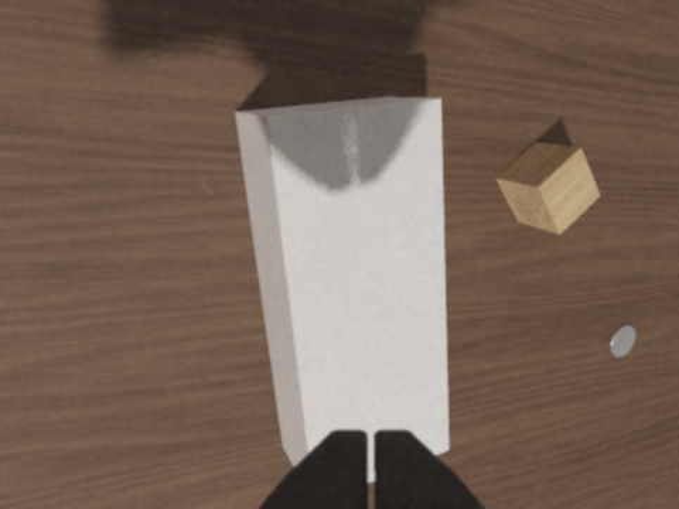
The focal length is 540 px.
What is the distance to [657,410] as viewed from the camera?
0.332m

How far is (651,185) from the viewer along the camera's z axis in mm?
275

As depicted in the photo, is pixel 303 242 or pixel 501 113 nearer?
pixel 303 242

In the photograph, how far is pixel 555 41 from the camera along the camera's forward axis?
227 millimetres

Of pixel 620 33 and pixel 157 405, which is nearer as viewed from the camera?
pixel 157 405

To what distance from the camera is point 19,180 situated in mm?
162

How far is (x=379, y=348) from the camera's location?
0.185m

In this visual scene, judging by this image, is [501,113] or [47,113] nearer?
[47,113]

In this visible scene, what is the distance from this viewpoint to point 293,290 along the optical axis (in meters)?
0.166

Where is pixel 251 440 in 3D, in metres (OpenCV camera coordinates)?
(-0.035, 0.075, 0.218)

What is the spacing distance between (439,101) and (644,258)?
0.615ft

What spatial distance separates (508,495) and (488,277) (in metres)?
0.133

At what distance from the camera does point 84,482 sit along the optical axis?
0.638ft

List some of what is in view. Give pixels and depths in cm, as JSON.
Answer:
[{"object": "block", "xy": [351, 266], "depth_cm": 17.2}, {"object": "cube", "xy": [549, 187], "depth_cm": 21.3}, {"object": "coin", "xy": [621, 340], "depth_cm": 29.6}]

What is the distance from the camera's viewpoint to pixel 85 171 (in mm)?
168

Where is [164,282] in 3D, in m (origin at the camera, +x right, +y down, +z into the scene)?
(-0.060, 0.009, 0.187)

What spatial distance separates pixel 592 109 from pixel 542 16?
0.052 metres

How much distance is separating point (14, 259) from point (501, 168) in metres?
0.185
